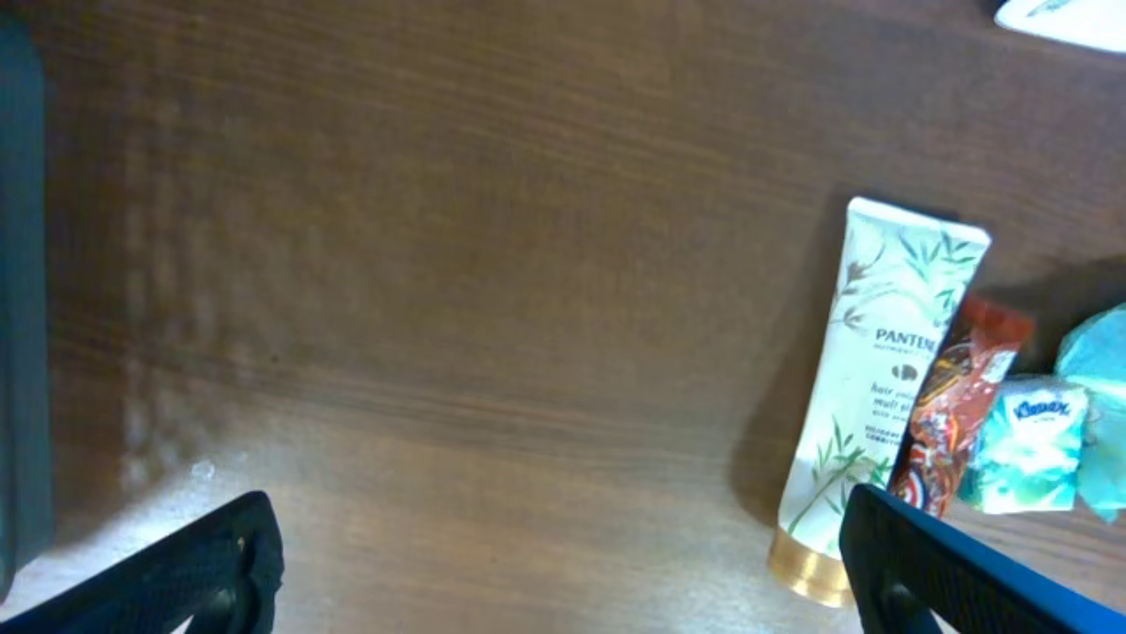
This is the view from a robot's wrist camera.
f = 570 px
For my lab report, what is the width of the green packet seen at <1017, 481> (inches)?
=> 2 in.
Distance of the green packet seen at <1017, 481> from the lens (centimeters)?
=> 31 cm.
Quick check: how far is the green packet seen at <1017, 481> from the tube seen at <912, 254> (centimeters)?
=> 14 cm.
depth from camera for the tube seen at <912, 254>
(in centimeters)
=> 30 cm.
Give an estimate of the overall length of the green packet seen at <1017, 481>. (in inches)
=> 3 in.
